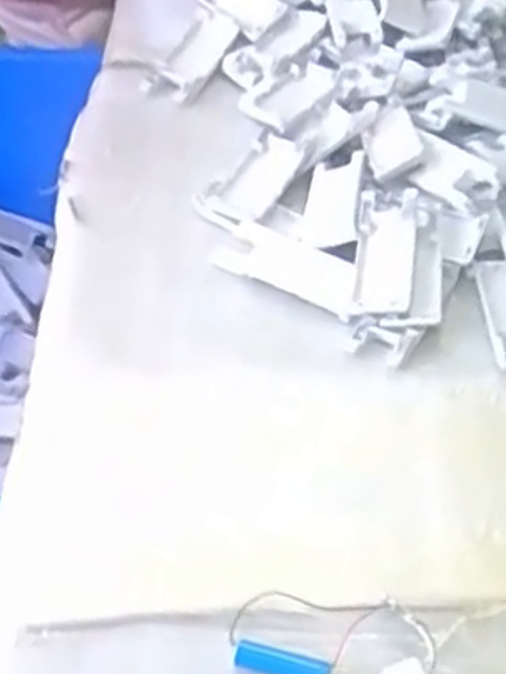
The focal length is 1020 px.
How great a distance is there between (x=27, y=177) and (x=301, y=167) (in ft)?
1.380

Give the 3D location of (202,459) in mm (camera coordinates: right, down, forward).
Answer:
(-29, 71, 589)

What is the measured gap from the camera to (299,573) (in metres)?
0.531

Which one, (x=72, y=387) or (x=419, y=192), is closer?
(x=72, y=387)

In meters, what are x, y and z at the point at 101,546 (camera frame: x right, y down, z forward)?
(-0.081, 0.113, 0.546)

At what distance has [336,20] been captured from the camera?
884 mm

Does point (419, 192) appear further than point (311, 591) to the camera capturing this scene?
Yes

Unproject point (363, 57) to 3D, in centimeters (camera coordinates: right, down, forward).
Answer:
(9.1, -21.9, 85.7)

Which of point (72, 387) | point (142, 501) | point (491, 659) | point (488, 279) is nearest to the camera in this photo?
point (491, 659)

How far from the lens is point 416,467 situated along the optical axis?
1.896 ft

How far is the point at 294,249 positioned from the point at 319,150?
0.102 m

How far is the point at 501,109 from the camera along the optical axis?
0.809 metres

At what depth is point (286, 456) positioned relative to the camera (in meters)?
0.587

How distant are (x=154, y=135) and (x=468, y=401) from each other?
0.328m

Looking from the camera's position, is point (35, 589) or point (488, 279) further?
point (488, 279)

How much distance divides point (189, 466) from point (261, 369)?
9.0 cm

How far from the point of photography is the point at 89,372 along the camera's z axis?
63.7cm

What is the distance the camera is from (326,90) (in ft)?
2.661

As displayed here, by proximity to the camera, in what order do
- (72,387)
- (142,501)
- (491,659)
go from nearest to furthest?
(491,659)
(142,501)
(72,387)

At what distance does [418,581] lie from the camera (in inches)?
20.81

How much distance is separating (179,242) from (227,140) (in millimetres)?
110

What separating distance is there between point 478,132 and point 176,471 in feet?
1.246

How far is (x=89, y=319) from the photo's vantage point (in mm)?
670
